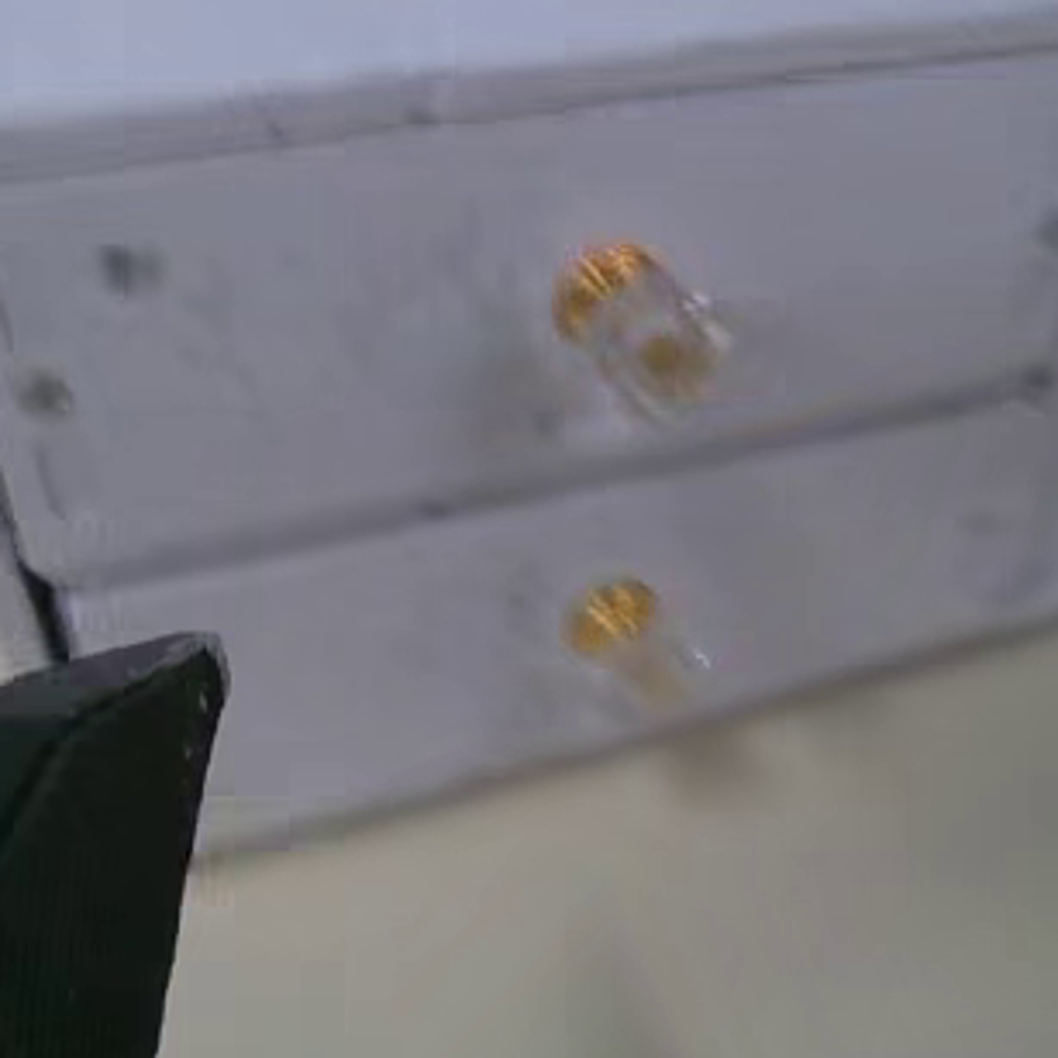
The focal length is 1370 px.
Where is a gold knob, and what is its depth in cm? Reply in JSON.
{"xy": [635, 318], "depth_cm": 17.2}
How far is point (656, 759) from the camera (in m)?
0.232
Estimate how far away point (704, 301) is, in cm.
17.5
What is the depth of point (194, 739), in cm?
9.4
